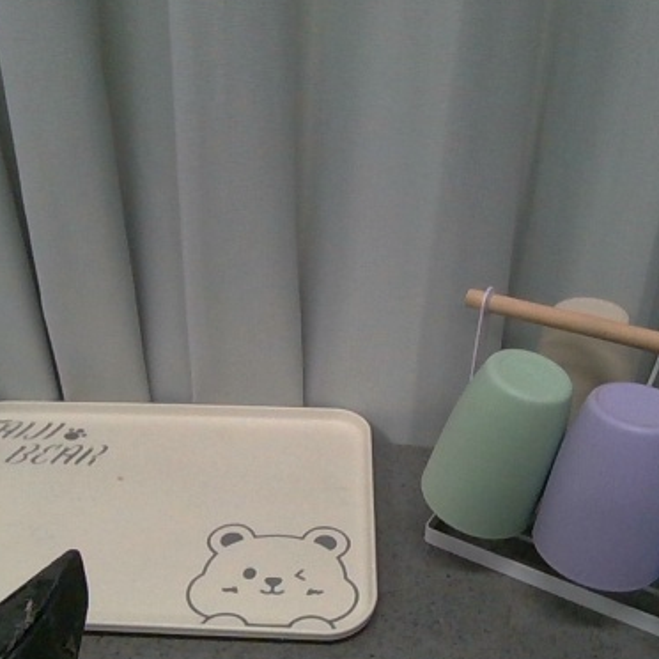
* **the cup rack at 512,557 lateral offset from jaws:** 13.6 cm right
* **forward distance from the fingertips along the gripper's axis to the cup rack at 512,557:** 29.6 cm
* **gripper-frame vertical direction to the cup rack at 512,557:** down
